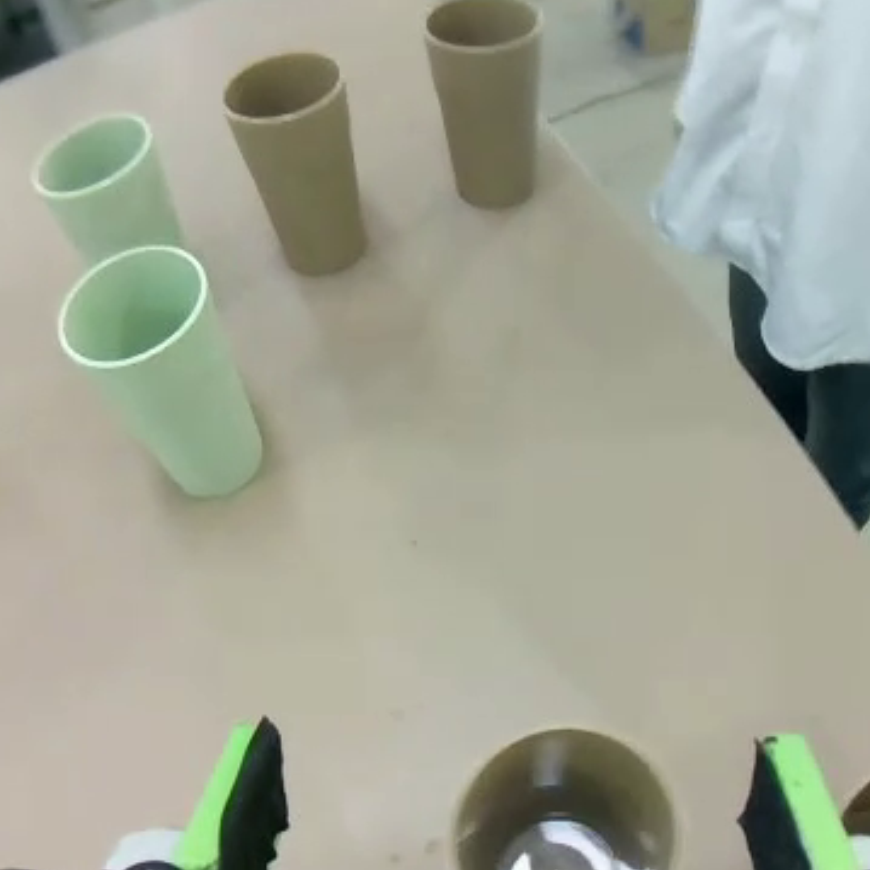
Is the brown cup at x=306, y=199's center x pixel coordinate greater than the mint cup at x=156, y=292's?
Yes.
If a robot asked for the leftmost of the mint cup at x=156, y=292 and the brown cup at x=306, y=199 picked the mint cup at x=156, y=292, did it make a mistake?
No.
